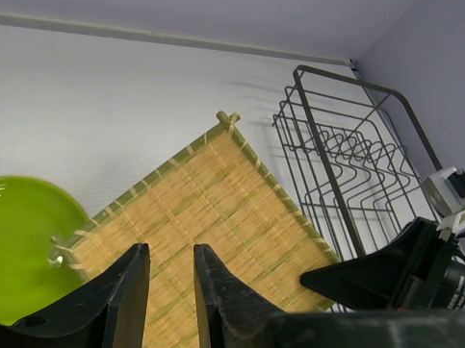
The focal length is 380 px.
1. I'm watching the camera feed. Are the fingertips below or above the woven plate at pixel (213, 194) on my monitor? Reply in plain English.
The fingertips appear below the woven plate at pixel (213, 194) in the image.
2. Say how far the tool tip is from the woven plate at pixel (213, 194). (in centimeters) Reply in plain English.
Distance from the fingertips to the woven plate: 21.8 cm.
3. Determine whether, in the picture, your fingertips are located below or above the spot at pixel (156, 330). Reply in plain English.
The fingertips appear above the spot at pixel (156, 330) in the picture.
